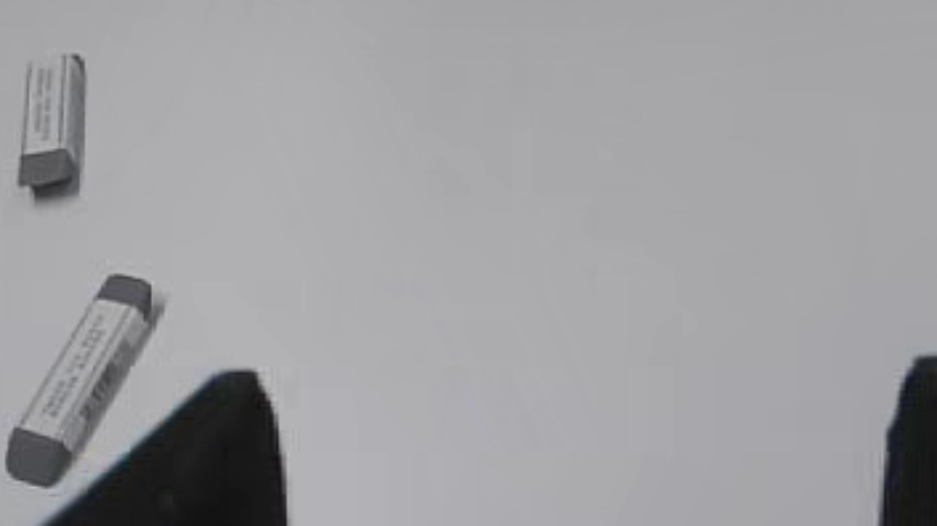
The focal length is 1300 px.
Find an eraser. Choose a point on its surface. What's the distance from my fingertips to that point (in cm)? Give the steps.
Where the fingertips would meet: at (590, 464), depth ≈ 12.1 cm
Eraser: at (104, 344), depth ≈ 39.0 cm
Forward = object depth - fingertip depth = 39.0 - 12.1 = 26.9 cm
Right of the fingertips ≈ -14.7 cm
Down from the fingertips ≈ 2.0 cm
Total distance = sqrt(forward^2 + right^2 + down^2) = sqrt(26.9^2 + (-14.7)^2 + 2.0^2) = 30.7 cm
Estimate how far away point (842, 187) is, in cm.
41.6
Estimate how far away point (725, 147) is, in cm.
42.8
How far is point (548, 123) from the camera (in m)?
0.44
